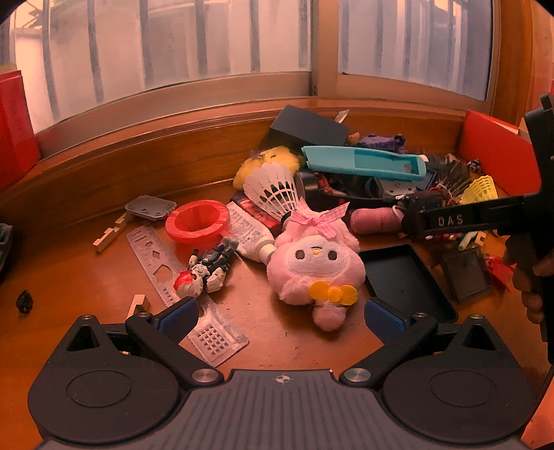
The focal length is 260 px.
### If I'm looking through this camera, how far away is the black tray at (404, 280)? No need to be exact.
9 inches

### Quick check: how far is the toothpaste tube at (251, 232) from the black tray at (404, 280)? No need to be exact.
6 inches

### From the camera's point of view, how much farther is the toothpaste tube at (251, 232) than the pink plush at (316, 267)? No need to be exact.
3 inches

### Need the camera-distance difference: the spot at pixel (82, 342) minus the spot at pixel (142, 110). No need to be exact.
-12 inches

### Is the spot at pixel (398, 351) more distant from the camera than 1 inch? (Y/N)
Y

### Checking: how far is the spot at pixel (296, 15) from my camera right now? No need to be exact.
17 inches

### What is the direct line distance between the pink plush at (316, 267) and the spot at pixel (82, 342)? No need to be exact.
6 inches

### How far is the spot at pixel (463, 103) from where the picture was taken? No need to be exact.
23 inches

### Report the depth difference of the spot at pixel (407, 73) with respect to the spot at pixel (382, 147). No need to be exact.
13 inches

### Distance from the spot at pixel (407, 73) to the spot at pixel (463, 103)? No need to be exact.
8 inches

